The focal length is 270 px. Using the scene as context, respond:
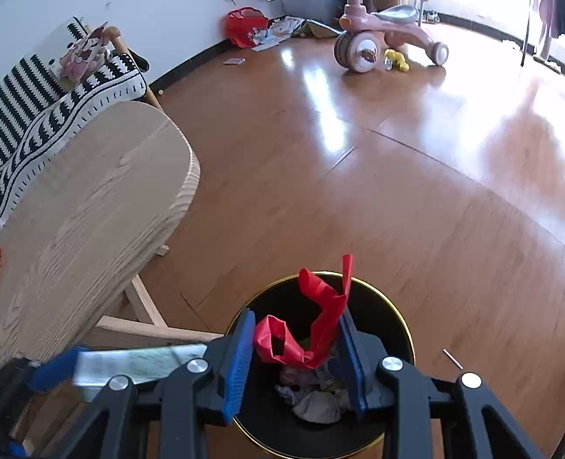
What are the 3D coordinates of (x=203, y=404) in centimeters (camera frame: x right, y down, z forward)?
(-2.4, 4.9, 6.1)

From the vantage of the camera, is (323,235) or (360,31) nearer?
(323,235)

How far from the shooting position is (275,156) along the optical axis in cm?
89.1

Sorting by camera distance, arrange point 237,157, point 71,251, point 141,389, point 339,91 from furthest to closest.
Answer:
point 339,91 > point 237,157 > point 71,251 > point 141,389

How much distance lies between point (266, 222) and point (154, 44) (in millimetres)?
1712

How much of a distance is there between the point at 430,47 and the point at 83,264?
1.620 m

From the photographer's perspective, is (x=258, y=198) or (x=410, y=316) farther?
(x=258, y=198)

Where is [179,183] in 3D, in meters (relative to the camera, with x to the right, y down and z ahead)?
(-0.090, -0.042, 0.219)

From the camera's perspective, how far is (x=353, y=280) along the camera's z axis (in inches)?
12.77

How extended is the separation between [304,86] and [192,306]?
106.9 centimetres

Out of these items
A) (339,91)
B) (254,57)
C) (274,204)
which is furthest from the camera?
(254,57)

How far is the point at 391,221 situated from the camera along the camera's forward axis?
655 mm

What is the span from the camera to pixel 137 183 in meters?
0.239

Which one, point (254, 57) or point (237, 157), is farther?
point (254, 57)

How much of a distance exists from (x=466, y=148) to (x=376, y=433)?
90.4 centimetres

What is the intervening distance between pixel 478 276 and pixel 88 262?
2.423 ft

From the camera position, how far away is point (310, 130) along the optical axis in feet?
3.060

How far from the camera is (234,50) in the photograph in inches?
70.06

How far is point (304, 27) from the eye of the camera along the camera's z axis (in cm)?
161.4

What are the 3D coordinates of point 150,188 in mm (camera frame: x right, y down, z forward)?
(-125, -40, 228)

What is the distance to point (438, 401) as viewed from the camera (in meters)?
0.058

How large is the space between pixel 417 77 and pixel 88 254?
4.687ft

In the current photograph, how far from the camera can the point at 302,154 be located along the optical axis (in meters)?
0.867
